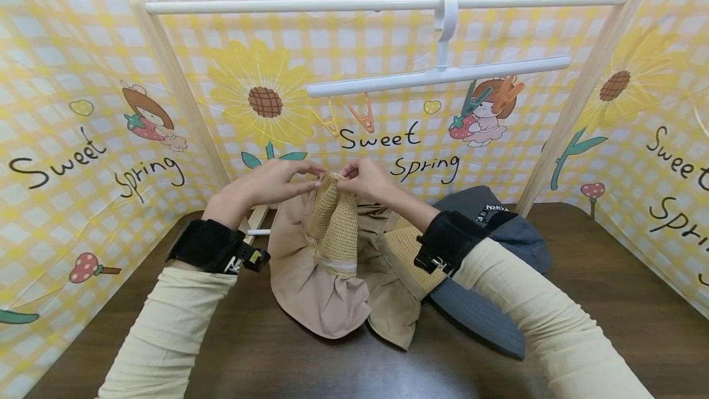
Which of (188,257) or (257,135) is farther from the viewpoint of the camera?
(257,135)

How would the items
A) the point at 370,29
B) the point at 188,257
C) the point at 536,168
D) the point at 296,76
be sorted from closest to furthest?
the point at 188,257 < the point at 370,29 < the point at 296,76 < the point at 536,168

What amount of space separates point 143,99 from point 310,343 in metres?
0.527

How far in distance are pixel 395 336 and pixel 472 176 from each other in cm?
42.1

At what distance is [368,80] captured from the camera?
0.365 meters

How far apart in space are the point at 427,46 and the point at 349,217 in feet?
1.051

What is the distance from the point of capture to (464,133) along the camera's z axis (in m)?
0.558

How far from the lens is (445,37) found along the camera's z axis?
0.345 m

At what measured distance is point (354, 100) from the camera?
0.458 meters

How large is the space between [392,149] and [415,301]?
0.321 m

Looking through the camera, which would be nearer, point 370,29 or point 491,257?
point 491,257

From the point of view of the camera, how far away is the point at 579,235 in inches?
23.63

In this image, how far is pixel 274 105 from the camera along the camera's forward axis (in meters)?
0.461

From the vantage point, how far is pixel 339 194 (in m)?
0.426

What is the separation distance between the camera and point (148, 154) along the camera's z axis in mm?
569

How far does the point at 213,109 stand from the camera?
47.7cm

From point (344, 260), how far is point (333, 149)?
0.255m

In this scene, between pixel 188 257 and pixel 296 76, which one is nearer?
pixel 188 257

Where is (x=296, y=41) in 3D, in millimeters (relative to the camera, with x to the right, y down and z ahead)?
(-100, -255, 391)

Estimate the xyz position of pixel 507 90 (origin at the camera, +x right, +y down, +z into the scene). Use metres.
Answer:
(0.215, -0.183, 0.409)

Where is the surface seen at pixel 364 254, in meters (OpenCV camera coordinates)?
(-0.002, 0.116, 0.512)

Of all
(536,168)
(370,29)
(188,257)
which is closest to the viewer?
(188,257)

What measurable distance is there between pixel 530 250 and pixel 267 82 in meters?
0.561
